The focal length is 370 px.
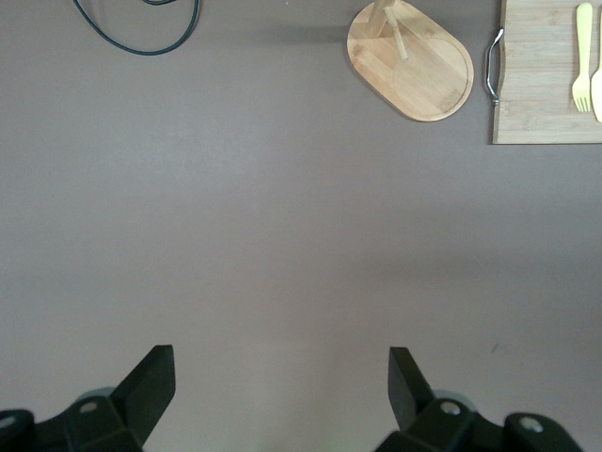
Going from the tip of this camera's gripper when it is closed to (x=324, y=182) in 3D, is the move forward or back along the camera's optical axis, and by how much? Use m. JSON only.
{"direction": "forward", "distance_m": 0.453}

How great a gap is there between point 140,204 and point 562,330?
0.78 m

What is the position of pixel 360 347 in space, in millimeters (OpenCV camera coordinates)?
(102, 213, 657)

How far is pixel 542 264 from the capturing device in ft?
2.06

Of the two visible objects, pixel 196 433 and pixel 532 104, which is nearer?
pixel 532 104

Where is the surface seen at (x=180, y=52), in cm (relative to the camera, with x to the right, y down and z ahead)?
(-20.3, -29.1, 59.4)

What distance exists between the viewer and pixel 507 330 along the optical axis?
0.65 meters

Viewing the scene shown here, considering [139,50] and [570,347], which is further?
[570,347]

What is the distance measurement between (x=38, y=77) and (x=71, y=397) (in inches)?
22.84

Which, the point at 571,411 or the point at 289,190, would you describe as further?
the point at 571,411

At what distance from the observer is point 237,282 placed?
2.120 ft

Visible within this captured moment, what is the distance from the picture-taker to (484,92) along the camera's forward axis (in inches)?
23.19

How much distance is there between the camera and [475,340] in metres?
0.65

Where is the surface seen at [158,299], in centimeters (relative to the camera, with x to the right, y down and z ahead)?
(-26.2, 12.6, 65.5)

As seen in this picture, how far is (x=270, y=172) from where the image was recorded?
2.027 feet

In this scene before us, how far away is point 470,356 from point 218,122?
1.980 ft

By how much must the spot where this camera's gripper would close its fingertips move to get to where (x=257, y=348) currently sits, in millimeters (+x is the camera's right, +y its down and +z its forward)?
(-75, 154, 499)

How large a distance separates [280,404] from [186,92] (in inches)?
22.76

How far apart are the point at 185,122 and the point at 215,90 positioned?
73 millimetres

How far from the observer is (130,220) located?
636 mm

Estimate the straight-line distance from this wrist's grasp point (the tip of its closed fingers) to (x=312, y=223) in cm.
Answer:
47.0

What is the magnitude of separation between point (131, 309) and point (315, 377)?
358 millimetres

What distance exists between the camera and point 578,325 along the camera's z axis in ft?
2.10

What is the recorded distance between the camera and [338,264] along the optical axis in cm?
63.7

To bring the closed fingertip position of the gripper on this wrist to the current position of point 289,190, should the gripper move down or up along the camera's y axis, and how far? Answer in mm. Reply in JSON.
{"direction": "up", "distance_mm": 129}
